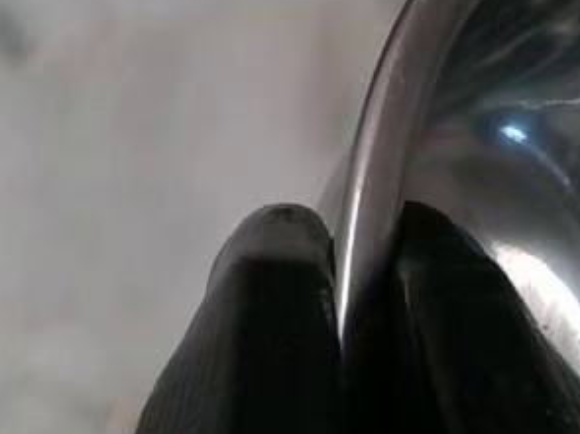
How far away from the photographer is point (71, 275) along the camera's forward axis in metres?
0.67

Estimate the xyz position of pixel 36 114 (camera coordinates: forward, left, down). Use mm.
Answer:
(679, 217, -87)

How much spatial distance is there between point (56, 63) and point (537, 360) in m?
0.68

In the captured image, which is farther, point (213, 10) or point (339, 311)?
point (213, 10)

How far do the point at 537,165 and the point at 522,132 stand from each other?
0.01 m

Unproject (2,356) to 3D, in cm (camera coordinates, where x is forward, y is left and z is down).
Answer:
(65.5, 23.3, 11.3)

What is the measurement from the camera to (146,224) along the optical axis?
2.278 feet

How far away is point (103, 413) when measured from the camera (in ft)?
2.19

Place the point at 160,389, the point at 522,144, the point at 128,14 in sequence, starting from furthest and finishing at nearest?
the point at 128,14 > the point at 522,144 > the point at 160,389

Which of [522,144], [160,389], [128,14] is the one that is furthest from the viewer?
[128,14]

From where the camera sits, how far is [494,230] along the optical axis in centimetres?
17.1

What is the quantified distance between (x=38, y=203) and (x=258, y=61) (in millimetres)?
243

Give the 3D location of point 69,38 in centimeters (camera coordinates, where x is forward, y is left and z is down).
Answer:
(70.2, 19.6, -15.9)

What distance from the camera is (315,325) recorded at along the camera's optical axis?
66mm

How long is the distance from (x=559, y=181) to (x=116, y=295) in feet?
1.78

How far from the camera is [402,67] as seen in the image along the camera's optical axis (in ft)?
0.29

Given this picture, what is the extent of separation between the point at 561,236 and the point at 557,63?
1.63 inches

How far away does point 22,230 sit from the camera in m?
0.66

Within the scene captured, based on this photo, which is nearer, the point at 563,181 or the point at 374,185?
the point at 374,185

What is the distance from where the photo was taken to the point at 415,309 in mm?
72

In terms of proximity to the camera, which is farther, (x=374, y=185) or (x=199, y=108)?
(x=199, y=108)

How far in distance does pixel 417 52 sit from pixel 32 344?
0.62m

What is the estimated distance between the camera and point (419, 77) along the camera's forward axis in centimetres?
8.9
